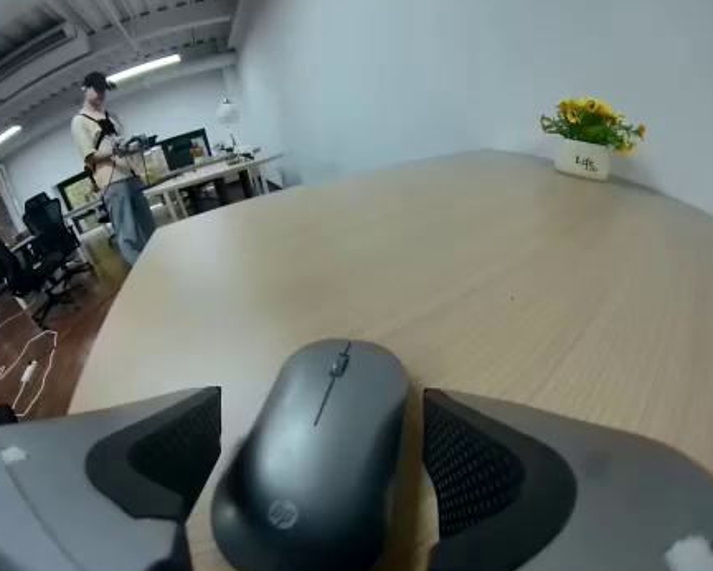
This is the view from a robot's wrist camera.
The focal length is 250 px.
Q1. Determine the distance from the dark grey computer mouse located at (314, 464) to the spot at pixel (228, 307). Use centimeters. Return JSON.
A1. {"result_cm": 15.8}

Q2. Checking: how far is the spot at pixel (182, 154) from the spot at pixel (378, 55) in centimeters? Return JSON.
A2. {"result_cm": 357.1}

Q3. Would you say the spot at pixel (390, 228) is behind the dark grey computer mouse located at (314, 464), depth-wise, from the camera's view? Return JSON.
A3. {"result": true}

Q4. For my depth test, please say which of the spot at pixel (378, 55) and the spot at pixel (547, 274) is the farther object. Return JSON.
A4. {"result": "spot at pixel (378, 55)"}

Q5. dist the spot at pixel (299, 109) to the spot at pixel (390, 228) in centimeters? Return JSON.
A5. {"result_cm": 230.9}

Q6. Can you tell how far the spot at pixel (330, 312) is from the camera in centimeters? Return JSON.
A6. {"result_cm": 17.4}

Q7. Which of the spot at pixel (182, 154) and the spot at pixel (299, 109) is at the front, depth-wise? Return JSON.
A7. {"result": "spot at pixel (299, 109)"}

